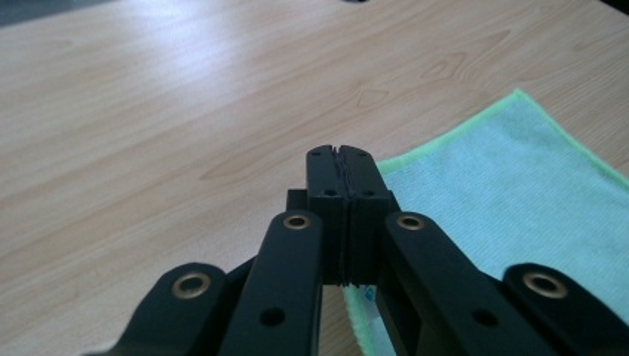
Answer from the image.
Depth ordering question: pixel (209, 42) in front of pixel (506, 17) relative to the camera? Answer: Yes
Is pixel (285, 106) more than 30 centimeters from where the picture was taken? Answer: No
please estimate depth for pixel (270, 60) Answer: Approx. 26.3 centimeters
